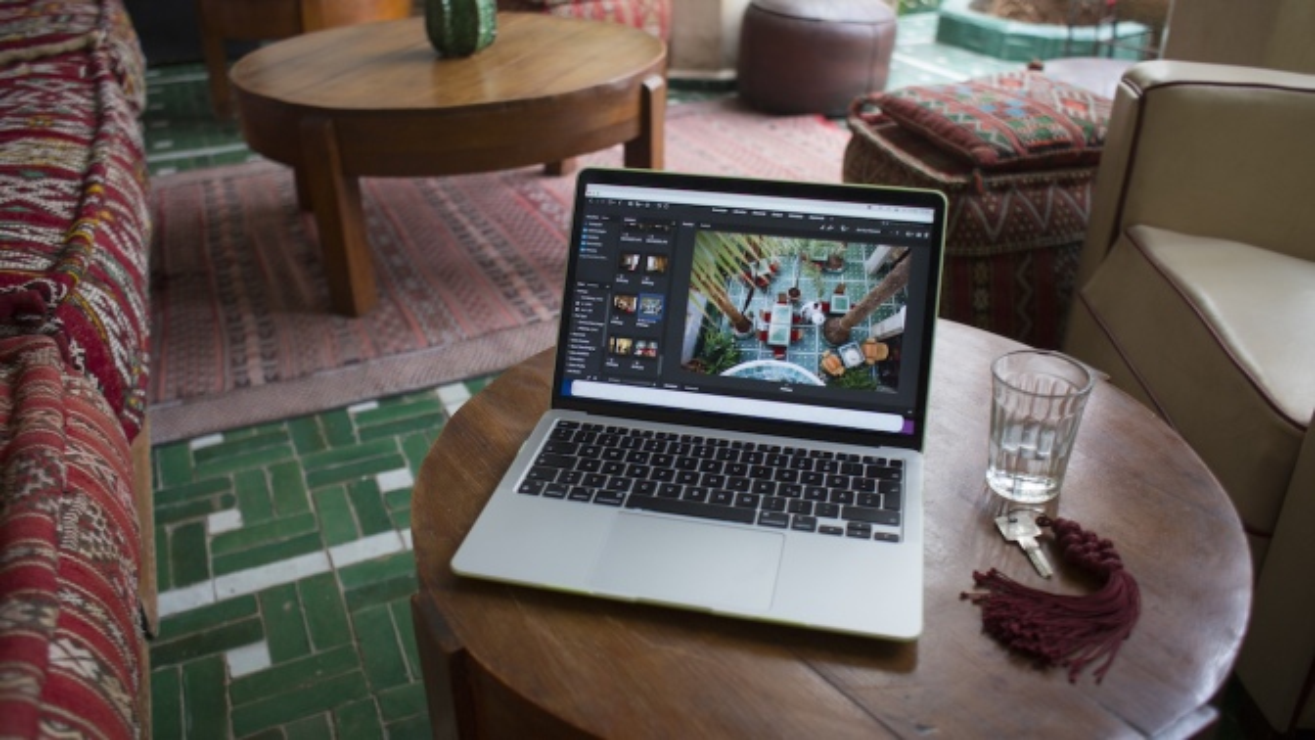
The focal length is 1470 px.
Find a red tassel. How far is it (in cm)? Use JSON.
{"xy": [1063, 613], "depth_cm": 94.0}
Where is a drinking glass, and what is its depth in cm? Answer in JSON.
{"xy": [1034, 421], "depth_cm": 104.6}
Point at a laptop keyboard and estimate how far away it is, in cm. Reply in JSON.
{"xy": [721, 480], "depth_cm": 105.3}
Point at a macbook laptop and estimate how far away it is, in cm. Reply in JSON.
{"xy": [734, 404], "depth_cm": 110.0}
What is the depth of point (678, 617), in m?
0.956
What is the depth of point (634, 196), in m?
1.119
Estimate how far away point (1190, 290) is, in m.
1.438
